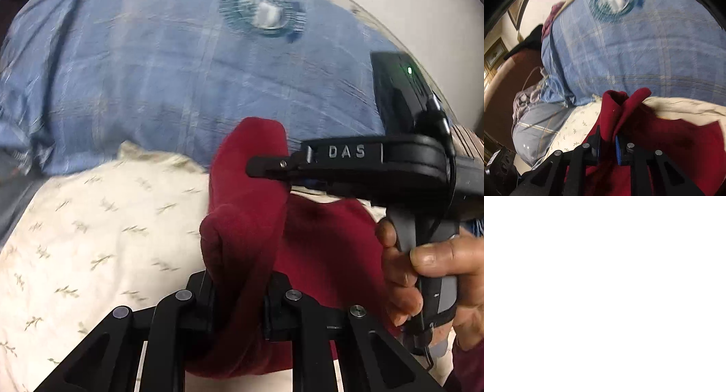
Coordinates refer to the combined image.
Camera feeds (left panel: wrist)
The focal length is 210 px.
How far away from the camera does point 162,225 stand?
9.81 inches

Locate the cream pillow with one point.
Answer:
(92, 241)

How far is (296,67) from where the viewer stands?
1.146 ft

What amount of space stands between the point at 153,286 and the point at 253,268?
5.90 inches

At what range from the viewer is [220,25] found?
28.2 centimetres

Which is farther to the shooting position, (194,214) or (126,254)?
(194,214)

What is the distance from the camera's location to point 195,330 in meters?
0.062

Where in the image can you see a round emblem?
(263, 10)

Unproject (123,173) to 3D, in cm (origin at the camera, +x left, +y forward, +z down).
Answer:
(18.0, 28.1, -3.5)

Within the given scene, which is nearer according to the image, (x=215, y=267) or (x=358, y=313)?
(x=358, y=313)

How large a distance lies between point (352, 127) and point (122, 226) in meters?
0.489

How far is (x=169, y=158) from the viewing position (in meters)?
0.342

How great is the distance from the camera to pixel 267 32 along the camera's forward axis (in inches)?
12.11

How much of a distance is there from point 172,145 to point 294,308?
33.0 cm

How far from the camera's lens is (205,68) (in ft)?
1.004

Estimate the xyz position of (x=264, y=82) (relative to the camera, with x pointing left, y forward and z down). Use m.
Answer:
(-0.041, 0.346, -0.211)

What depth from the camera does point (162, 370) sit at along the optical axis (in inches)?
1.54

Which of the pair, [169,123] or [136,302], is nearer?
[136,302]

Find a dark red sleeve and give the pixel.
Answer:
[481, 360]

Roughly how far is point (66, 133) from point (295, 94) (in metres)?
0.440

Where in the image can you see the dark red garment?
(245, 221)
